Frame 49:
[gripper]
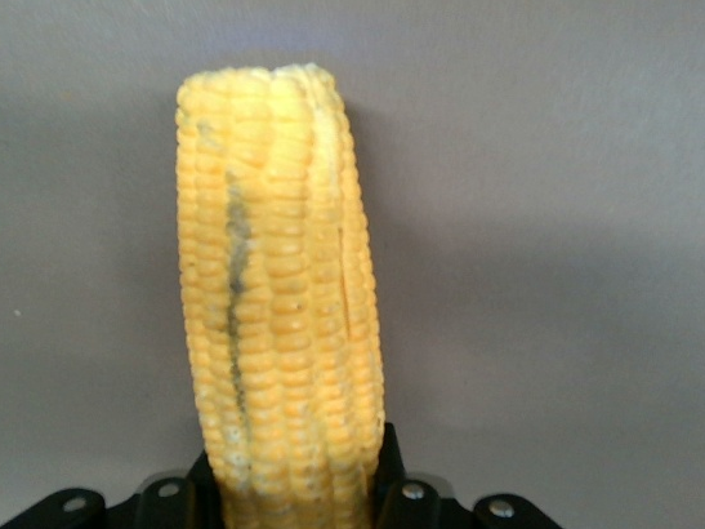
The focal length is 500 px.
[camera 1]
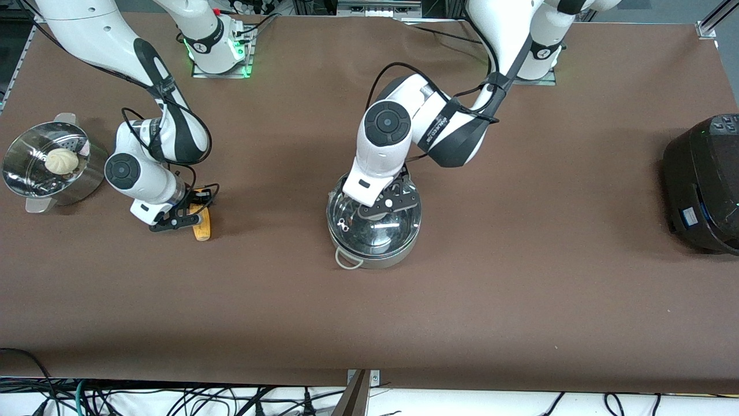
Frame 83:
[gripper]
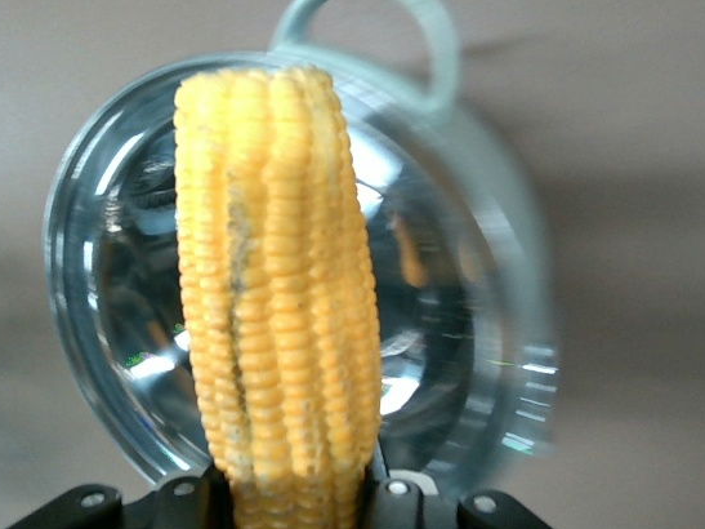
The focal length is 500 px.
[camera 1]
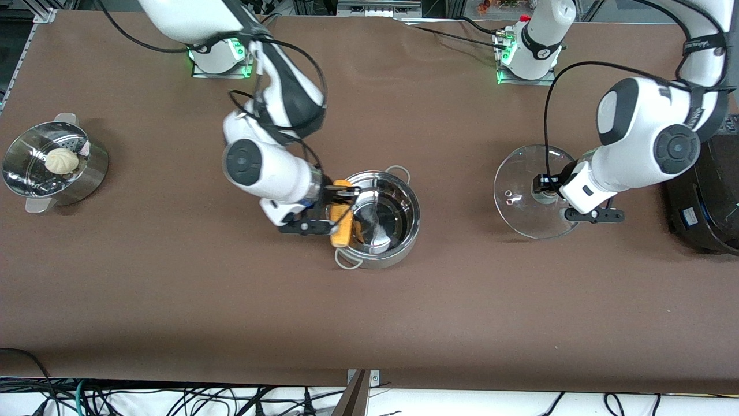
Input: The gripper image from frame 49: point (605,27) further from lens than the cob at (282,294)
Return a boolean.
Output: True
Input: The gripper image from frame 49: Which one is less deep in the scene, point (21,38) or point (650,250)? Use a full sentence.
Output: Between point (21,38) and point (650,250), the one that comes first in depth is point (21,38).
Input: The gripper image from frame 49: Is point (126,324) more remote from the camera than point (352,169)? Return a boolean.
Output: True
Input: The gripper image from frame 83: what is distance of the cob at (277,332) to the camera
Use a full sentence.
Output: Seen from the camera, the cob at (277,332) lies at a depth of 114 millimeters.
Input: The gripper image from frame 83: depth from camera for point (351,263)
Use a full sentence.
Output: The distance from the camera to point (351,263) comes out to 120 millimeters.
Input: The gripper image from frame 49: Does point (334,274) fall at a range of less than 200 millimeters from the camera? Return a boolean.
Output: True
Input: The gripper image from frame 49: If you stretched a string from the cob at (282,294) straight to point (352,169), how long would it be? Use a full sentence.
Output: The distance from the cob at (282,294) to point (352,169) is 34 millimeters.
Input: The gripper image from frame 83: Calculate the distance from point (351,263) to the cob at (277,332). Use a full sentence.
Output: The real-world distance between point (351,263) and the cob at (277,332) is approximately 24 millimeters.
